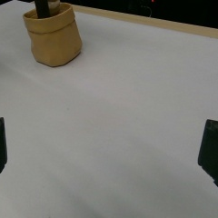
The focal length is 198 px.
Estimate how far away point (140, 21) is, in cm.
46.3
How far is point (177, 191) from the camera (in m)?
0.160
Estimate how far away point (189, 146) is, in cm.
18.7
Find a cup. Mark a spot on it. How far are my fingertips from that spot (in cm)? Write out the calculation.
Where the fingertips would meet: pixel (97, 120), depth ≈ 11.2 cm
Cup: pixel (54, 38), depth ≈ 28.9 cm
Ahead = object depth - fingertip depth = 28.9 - 11.2 = 17.7 cm
Right of the fingertips ≈ -5.0 cm
Down from the fingertips ≈ -10.9 cm
Total distance = √(ahead² + right² + down²) = √(17.7² + (-5.0)² + (-10.9)²) = 21.4 cm
